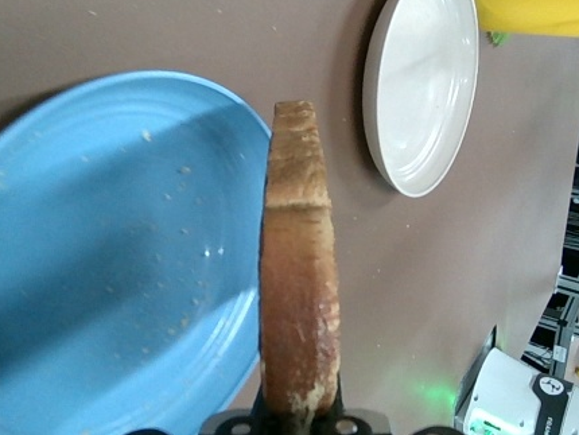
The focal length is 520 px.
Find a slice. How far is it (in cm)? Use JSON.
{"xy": [300, 279], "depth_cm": 10.7}
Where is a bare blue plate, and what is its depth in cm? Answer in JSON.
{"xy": [76, 264], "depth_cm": 22.9}
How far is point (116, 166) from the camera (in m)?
0.236
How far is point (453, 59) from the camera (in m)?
0.524
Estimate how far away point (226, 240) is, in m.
0.301
